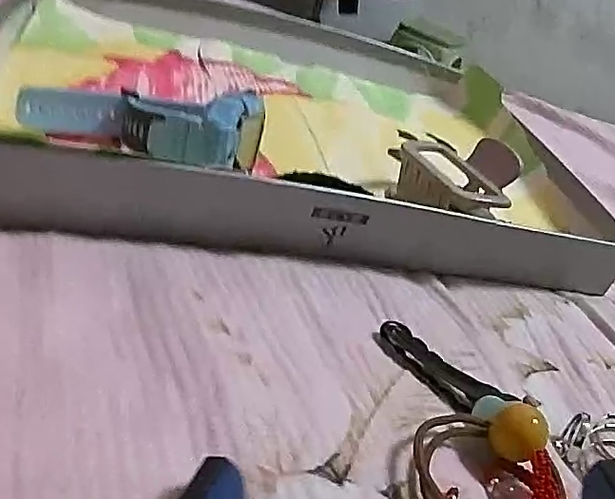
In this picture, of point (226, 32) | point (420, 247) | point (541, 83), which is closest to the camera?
point (420, 247)

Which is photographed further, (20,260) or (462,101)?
(462,101)

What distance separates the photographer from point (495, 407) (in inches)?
6.59

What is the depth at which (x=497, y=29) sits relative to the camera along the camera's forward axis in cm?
222.2

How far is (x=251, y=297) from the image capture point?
19.4 centimetres

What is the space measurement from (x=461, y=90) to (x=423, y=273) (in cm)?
26.5

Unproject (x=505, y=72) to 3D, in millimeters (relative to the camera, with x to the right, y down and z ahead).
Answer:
(820, -780, 2344)

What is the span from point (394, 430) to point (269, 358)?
41 millimetres

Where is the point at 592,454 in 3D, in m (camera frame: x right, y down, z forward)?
(0.103, 0.075, 0.187)

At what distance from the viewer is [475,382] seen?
0.610ft

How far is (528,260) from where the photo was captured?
26.4cm

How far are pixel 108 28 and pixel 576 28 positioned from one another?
2.409 metres

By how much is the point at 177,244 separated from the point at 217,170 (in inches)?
1.22

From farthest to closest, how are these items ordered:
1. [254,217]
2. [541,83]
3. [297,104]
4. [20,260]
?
1. [541,83]
2. [297,104]
3. [254,217]
4. [20,260]

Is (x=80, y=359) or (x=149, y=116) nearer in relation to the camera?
(x=80, y=359)

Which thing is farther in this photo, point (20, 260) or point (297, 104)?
point (297, 104)

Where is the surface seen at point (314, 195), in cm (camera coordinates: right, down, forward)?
(0.2, -2.0, 21.5)

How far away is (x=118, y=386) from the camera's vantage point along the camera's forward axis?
14.0 cm

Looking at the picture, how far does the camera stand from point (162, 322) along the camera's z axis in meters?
0.168

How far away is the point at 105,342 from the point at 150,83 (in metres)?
0.208

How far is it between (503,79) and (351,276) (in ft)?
7.876

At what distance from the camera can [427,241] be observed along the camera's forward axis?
242mm

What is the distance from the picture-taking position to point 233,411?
14.2cm
